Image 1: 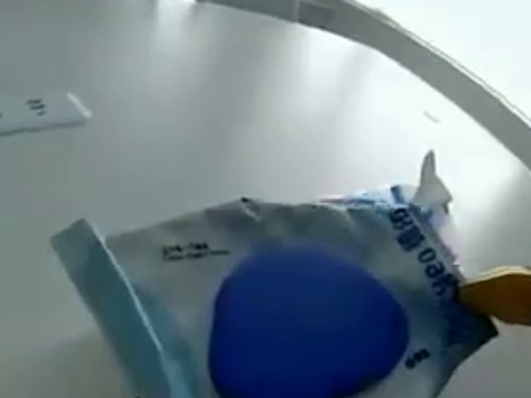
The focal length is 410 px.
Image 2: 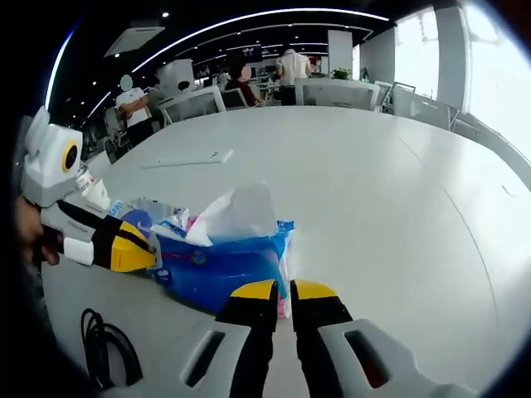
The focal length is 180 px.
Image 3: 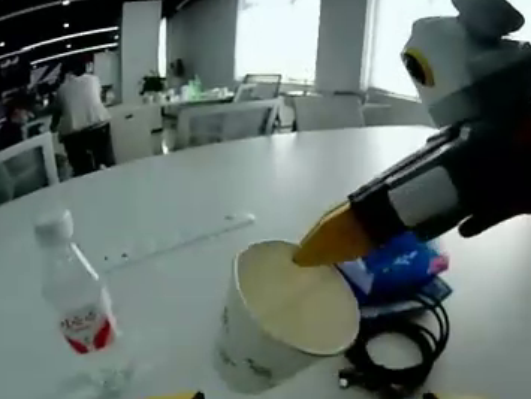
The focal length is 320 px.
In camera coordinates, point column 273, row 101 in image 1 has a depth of 455 mm.
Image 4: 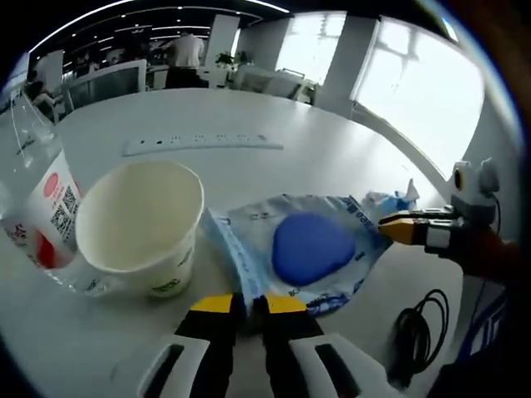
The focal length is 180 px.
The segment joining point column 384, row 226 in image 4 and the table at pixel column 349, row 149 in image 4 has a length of 302 mm.
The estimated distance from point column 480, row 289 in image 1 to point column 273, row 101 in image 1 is 321 mm.
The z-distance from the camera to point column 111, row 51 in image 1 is 432 mm.
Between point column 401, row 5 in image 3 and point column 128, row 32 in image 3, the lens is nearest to point column 401, row 5 in image 3.
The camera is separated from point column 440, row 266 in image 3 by 356 mm.
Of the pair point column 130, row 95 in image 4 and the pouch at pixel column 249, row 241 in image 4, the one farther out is point column 130, row 95 in image 4.
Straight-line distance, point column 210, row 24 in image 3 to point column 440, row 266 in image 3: 5449 mm.
